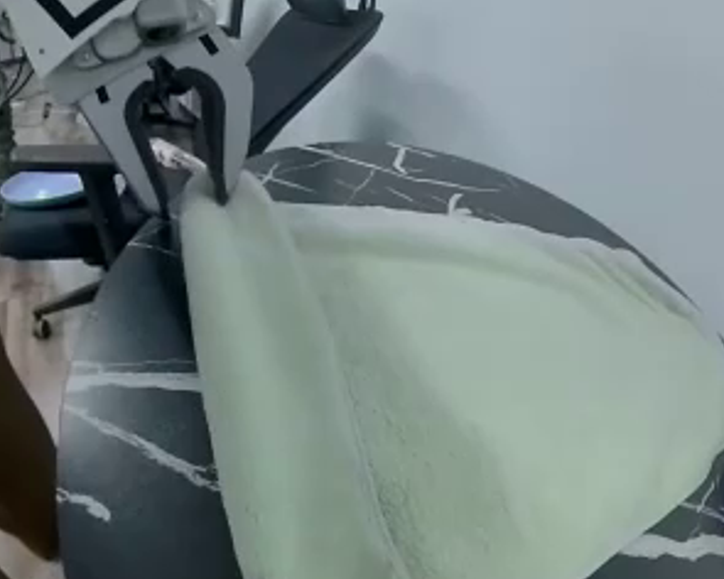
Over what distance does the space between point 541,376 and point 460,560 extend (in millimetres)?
140

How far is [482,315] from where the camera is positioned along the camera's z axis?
0.261 m

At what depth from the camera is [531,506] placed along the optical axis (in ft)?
0.514

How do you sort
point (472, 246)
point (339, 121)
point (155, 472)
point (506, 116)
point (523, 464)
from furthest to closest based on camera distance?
point (339, 121) > point (506, 116) > point (472, 246) > point (523, 464) > point (155, 472)

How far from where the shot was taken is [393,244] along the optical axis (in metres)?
0.294

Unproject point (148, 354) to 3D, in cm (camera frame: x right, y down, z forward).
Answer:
(-10.5, 2.8, 16.3)

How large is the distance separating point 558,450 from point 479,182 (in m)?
0.407

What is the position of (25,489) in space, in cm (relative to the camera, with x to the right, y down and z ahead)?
(-42.3, 22.6, 29.5)

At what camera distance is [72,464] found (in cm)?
10.8

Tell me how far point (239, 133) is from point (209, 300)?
131mm

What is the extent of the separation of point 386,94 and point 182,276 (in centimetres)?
103.1

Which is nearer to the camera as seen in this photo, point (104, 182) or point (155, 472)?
point (155, 472)

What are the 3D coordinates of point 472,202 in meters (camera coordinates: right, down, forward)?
(0.126, -0.102, 0.451)

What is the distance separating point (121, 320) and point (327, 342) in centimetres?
11.4

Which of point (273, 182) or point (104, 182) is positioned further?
point (104, 182)

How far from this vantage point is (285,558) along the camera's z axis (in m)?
0.098

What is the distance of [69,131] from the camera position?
88.13 inches

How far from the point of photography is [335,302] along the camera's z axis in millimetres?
221

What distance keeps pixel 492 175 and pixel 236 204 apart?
433 mm

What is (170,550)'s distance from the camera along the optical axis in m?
0.097

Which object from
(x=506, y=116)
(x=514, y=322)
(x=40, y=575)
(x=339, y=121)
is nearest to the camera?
(x=514, y=322)

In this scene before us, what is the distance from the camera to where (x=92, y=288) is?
0.941m

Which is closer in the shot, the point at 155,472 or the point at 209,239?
the point at 155,472
